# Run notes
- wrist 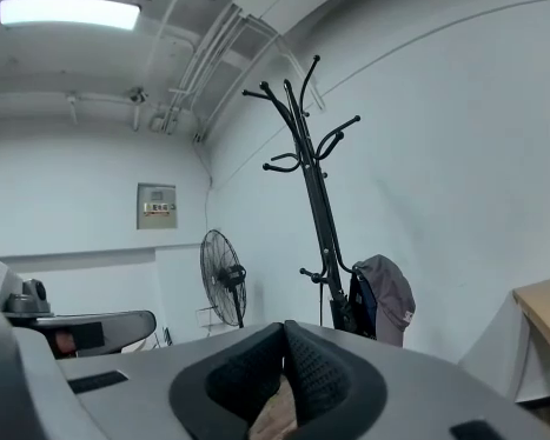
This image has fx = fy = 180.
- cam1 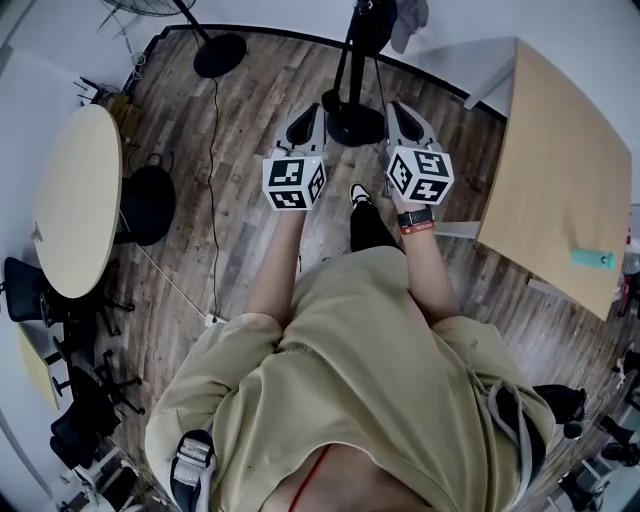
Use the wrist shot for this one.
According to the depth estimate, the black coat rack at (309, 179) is 0.53 metres from the camera.
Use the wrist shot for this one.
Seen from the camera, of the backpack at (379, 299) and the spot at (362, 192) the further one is the spot at (362, 192).
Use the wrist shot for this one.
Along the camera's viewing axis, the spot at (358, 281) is 0.44 metres out.
